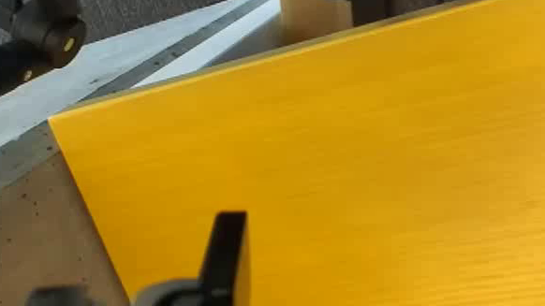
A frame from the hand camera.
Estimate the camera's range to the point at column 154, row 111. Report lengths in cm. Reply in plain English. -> Depth: 53.0 cm.
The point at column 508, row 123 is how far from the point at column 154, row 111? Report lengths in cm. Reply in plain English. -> That's roughly 26.0 cm.
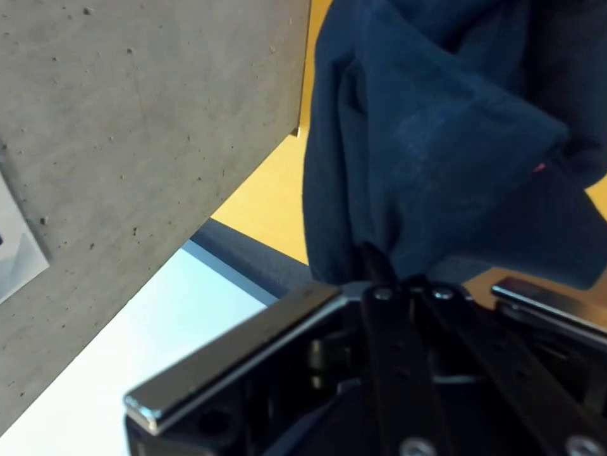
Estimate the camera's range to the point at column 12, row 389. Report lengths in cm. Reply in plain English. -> Depth: 53.8 cm.
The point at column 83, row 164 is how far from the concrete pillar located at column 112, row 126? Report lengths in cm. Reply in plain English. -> That's roughly 5.3 cm.
